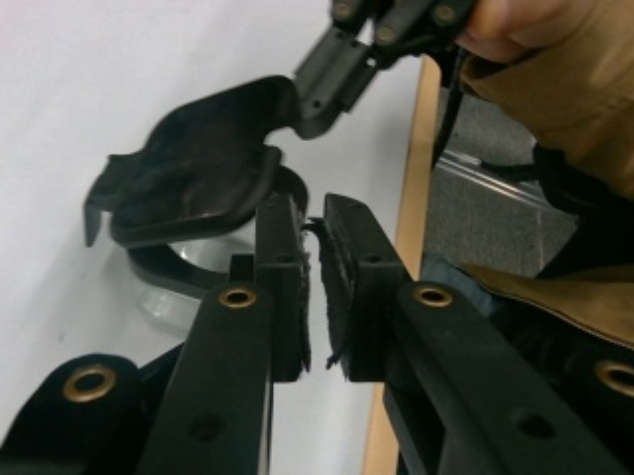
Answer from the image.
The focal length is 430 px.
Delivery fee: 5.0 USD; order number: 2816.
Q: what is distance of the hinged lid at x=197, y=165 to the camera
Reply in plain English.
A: I'd estimate 16.4 centimeters.
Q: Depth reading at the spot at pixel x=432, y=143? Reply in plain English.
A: Roughly 38.3 centimeters.
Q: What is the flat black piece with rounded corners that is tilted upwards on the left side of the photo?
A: It is the open lid of a container.
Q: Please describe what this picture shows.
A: A black gripper is positioned over a white table beside a clear container with a raised black lid, while a person's hand and a second black gripper are visible at the upper right.
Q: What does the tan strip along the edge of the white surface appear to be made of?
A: It appears to be made of wood.
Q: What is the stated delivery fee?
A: 5.0 USD
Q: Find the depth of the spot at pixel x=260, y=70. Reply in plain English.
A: 36.0 centimeters.
